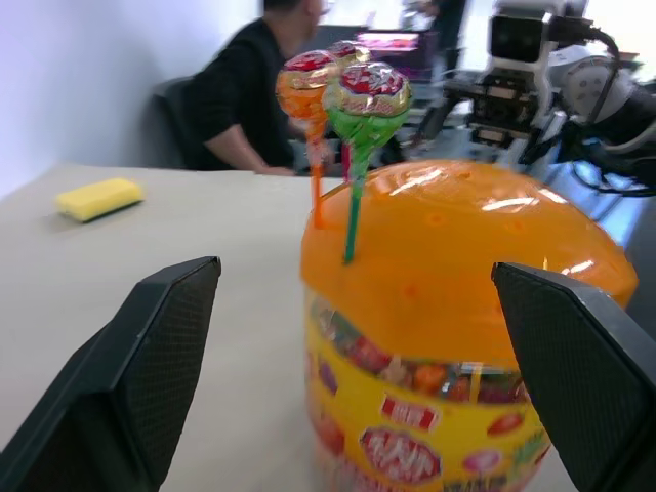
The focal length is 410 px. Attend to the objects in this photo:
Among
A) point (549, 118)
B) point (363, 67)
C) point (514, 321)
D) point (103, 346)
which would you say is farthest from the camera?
point (549, 118)

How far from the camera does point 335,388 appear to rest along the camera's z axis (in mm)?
188

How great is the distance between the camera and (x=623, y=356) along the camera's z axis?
60 mm

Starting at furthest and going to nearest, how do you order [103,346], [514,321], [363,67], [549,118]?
[549,118] > [363,67] > [514,321] > [103,346]

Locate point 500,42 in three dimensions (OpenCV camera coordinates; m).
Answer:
(0.142, -0.168, 0.326)

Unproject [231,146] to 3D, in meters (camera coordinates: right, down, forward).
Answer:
(-0.227, -0.238, 0.949)

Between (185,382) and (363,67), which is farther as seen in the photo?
(363,67)

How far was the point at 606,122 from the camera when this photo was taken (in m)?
0.387

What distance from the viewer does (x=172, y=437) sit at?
0.071 m

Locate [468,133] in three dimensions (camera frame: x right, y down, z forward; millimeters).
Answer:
(134, -107, 381)

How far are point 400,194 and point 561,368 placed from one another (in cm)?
11.7

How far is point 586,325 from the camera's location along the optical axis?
67mm

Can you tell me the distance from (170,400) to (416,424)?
4.96 inches

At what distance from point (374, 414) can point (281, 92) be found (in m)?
0.144

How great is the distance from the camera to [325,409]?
8.07 inches

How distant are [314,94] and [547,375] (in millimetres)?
130

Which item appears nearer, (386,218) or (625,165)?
(386,218)

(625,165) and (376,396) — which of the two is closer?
(376,396)

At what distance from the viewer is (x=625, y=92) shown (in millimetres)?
366

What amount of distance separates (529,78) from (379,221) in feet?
0.853

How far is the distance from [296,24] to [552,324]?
1.135m

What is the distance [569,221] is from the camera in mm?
171

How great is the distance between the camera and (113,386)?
0.056 meters
